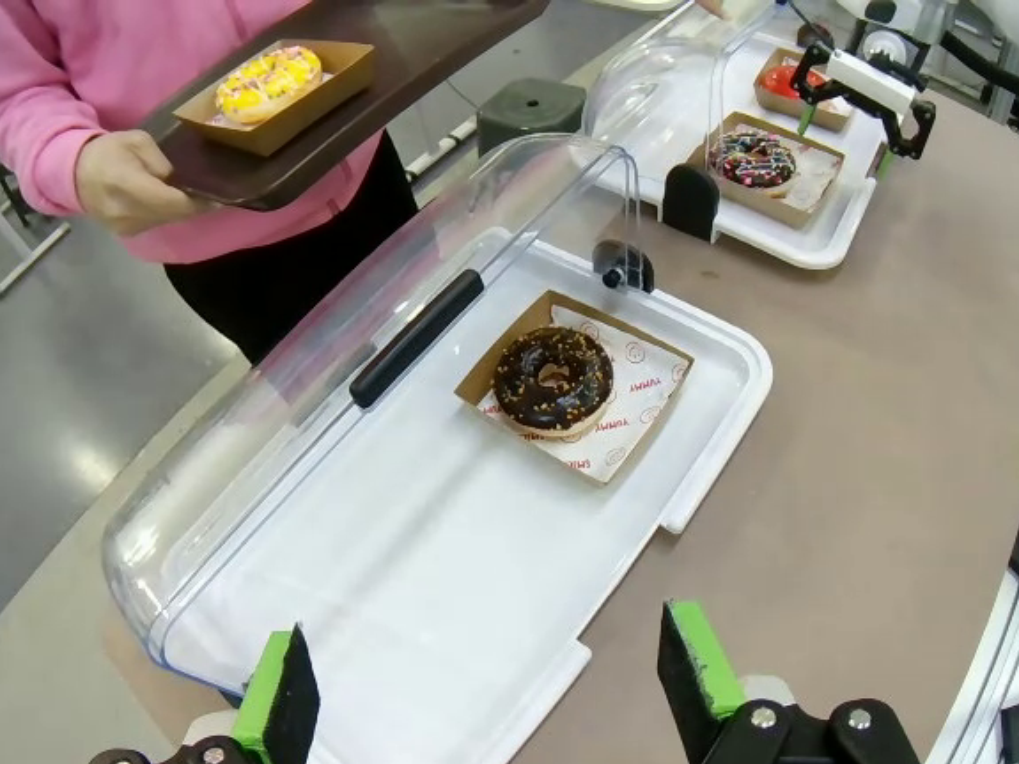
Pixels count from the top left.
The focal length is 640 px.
Query: To grasp the chocolate donut at pixel [552, 382], what opening width is needed (metres)? Roughly is fine.
Result: Approximately 0.09 m.
Query: Pick the nearer of the cardboard box at pixel [796, 208] and the white display tray at pixel [442, 559].
Result: The white display tray.
